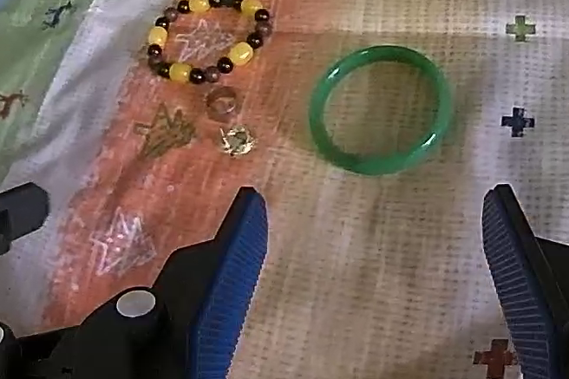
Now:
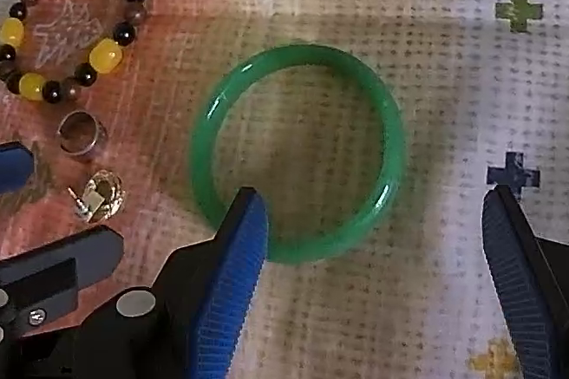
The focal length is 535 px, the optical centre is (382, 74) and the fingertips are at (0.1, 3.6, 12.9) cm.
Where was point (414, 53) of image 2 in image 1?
[455, 53]
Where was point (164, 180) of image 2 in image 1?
[286, 131]
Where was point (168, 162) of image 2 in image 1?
[289, 120]
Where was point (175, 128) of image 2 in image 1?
[294, 100]
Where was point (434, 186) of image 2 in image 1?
[469, 126]
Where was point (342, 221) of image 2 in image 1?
[410, 150]
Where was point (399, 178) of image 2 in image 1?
[447, 123]
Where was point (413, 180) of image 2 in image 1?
[456, 124]
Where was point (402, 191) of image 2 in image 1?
[449, 130]
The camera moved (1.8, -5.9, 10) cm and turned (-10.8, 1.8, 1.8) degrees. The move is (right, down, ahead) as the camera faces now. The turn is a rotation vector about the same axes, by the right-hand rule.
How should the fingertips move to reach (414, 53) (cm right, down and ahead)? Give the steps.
Same point in image 1: (455, 53)
Lens distortion: small
With the camera's turn undone = (455, 53) rotated by (10.8, -1.8, -1.8) degrees = (437, -52)
Disparity in y = -52 - 53 = -105 px
Pixels from centre = -52 - 74 = -126 px
Depth = (focal length * move down - pixels from centre * move ahead) / disparity = (535 * (-5.9) - (-126) * 10) / (-105) = (-3156.5 - (-1260)) / (-105) = -1896.5 / (-105) = 18.1 cm
Right of the camera = (x - centre x) * depth / focal length = (414 - 382) * 18.1 / 535 = 1.1 cm
Down from the camera = (y - centre y) * depth / focal length = (53 - 74) * 18.1 / 535 = -0.7 cm
Offset = (right, down, depth) - fingertips = (1.1, -0.7, 18.1) - (0.1, 3.6, 12.9) = (1.0, -4.3, 5.2) cm
Between the fingers? no
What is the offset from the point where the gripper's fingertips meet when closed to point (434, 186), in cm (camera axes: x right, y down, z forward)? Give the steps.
Same point in image 1: (469, 126)
Lens distortion: small
With the camera's turn undone = (469, 126) rotated by (10.8, -1.8, -1.8) degrees = (452, 22)
Disparity in y = 22 - 186 = -164 px
Pixels from centre = 22 - 74 = -52 px
Depth = (focal length * move down - pixels from centre * move ahead) / disparity = (535 * (-5.9) - (-52) * 10) / (-164) = (-3156.5 - (-520)) / (-164) = -2636.5 / (-164) = 16.1 cm
Right of the camera = (x - centre x) * depth / focal length = (434 - 382) * 16.1 / 535 = 1.6 cm
Down from the camera = (y - centre y) * depth / focal length = (186 - 74) * 16.1 / 535 = 3.4 cm
Offset = (right, down, depth) - fingertips = (1.6, 3.4, 16.1) - (0.1, 3.6, 12.9) = (1.5, -0.2, 3.2) cm
Between the fingers? no
